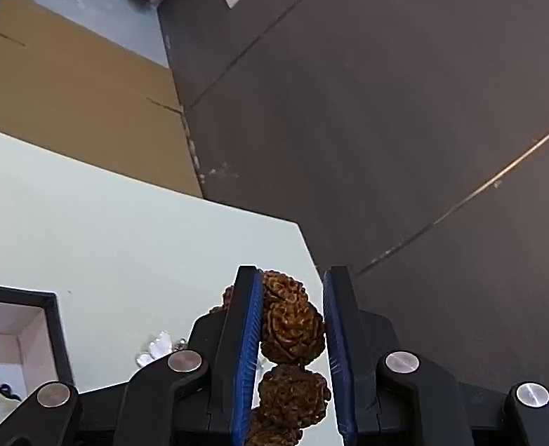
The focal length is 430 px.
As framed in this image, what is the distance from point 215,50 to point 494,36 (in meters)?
0.877

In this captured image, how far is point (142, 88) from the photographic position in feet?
4.126

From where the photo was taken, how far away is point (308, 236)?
0.934 m

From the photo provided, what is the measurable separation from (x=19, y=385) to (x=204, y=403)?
178mm

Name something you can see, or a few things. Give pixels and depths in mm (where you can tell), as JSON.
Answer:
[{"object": "white table", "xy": [118, 219], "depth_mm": 319}, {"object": "brown knobbly bead bracelet", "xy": [293, 334]}, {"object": "dark wall panel", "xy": [497, 99], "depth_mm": 707}]

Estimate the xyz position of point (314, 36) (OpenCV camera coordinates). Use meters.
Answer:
(0.102, -0.476, 1.030)

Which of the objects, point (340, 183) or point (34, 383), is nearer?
point (34, 383)

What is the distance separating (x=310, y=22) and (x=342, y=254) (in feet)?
2.030

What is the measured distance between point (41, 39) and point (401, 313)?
1.135m

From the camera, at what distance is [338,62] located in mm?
967

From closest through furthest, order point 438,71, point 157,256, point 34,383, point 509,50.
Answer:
point 34,383 → point 157,256 → point 509,50 → point 438,71

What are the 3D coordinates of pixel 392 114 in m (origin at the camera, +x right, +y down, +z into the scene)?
(0.245, -0.221, 0.849)

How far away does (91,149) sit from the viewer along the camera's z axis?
0.961 metres

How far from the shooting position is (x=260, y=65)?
1.139 meters

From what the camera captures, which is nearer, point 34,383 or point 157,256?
point 34,383

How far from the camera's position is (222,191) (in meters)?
1.143

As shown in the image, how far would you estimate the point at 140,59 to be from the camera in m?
1.338

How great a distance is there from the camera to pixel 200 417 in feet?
0.238
